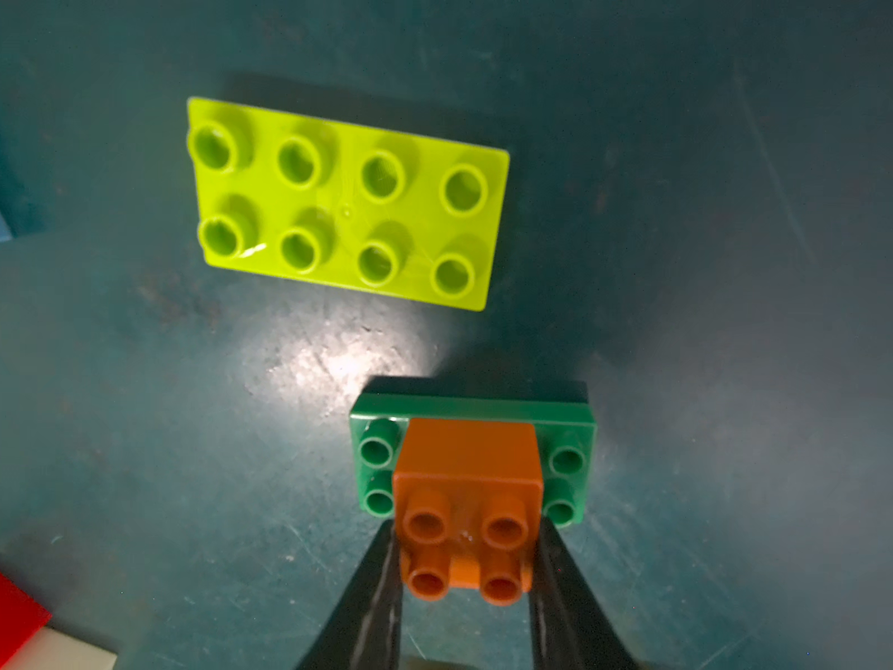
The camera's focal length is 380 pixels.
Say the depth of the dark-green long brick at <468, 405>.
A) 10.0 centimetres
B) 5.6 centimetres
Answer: A
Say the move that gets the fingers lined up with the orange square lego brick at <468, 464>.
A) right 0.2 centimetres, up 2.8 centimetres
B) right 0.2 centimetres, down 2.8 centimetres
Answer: A
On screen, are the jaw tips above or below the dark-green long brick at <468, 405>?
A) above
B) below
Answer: B
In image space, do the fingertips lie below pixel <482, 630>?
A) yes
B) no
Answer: B
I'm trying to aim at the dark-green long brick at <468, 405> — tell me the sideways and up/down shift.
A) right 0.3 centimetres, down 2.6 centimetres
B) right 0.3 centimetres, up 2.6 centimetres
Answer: B
